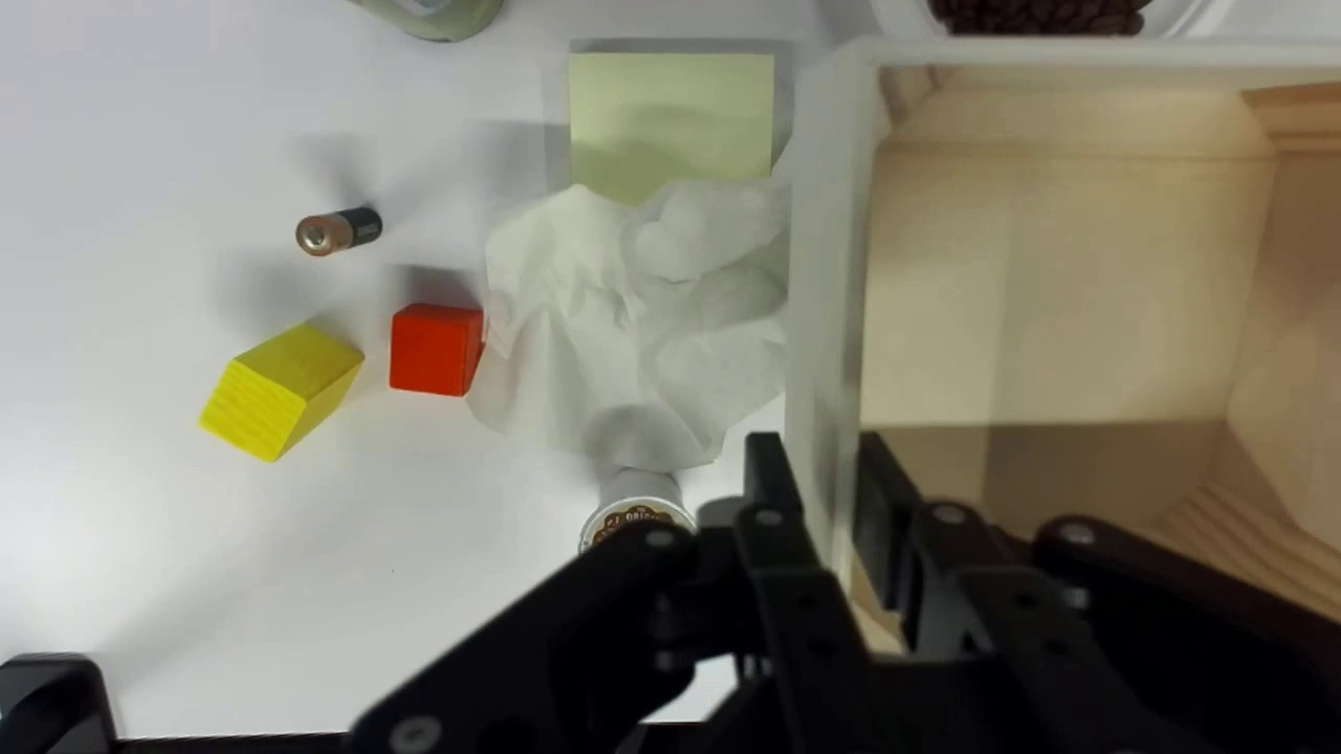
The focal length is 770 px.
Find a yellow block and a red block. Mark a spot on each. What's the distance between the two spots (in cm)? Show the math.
Yellow block: at (286, 383), depth ≈ 25.9 cm
Red block: at (435, 331), depth ≈ 28.3 cm
Difference across the image ≈ 4.7 cm
Depth difference = 28.3 - 25.9 = 2.4 cm
Distance = √(difference across the image² + depth difference²) = √(4.7² + 2.4²) = 5.3 cm
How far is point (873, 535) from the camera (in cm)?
15.3
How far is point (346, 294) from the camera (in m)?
0.306
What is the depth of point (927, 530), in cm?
12.5
